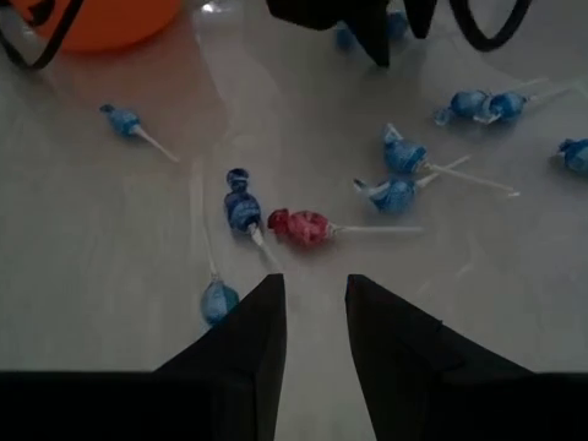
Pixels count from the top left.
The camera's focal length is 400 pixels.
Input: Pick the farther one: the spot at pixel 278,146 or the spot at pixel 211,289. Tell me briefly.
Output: The spot at pixel 278,146 is more distant.
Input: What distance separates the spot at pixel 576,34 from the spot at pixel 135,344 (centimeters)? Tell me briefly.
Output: About 40.8cm, straight-line.
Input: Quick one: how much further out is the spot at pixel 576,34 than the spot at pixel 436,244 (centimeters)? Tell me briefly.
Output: 11.8cm.
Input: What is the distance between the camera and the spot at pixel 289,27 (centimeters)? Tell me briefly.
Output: I'd estimate 37.4cm.
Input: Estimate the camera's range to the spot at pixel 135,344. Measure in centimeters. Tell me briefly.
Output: Maybe 19.4cm.
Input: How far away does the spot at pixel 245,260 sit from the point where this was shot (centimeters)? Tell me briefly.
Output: That's 22.1cm.
